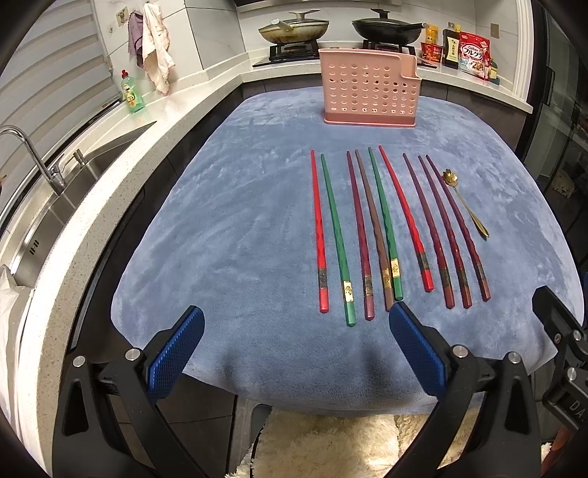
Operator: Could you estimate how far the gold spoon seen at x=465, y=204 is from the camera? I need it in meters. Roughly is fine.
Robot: 0.23 m
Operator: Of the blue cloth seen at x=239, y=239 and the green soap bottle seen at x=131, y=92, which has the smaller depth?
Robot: the blue cloth
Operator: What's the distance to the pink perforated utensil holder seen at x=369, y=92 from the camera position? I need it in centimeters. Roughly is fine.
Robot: 32 cm
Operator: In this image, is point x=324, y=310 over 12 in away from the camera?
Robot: no
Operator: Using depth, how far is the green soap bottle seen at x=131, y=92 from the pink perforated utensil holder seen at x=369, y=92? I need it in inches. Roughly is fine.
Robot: 38 in
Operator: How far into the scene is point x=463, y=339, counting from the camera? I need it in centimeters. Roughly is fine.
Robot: 14 cm
